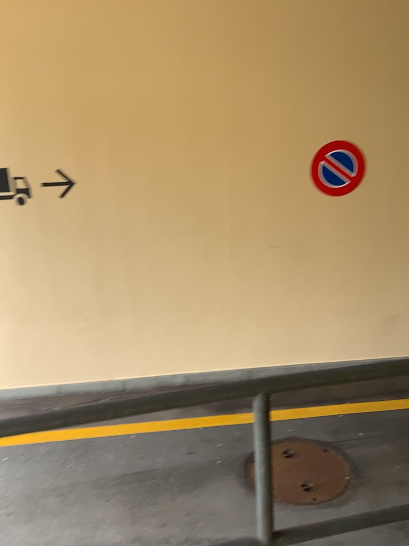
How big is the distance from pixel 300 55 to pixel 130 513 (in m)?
3.83

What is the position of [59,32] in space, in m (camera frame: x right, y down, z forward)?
(-1.22, -2.00, 4.36)

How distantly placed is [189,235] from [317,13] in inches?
86.4

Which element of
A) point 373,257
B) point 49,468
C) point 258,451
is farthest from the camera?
point 373,257

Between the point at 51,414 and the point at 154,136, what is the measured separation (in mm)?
3753

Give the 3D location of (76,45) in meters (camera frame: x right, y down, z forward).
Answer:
(-1.08, -1.91, 4.39)

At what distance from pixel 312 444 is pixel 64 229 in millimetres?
2849

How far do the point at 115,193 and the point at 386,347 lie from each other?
288 cm

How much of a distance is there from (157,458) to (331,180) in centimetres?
283

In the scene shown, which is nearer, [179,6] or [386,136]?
[179,6]

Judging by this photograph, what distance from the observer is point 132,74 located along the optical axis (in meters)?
4.46

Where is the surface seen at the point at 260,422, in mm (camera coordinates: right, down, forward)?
(143, 379, 1333)

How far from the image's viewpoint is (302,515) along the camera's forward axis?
11.1 feet

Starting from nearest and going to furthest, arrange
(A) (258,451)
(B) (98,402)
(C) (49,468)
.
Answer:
(B) (98,402)
(A) (258,451)
(C) (49,468)

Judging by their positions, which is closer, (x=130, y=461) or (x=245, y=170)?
(x=130, y=461)

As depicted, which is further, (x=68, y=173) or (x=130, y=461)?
(x=68, y=173)

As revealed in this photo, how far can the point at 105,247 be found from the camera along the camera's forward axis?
16.0ft

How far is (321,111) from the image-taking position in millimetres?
4579

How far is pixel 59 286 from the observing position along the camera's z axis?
16.3ft

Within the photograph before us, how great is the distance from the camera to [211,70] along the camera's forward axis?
176 inches

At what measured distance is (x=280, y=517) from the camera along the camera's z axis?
135 inches

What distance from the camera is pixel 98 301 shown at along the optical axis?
5015 mm

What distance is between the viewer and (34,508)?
363 centimetres
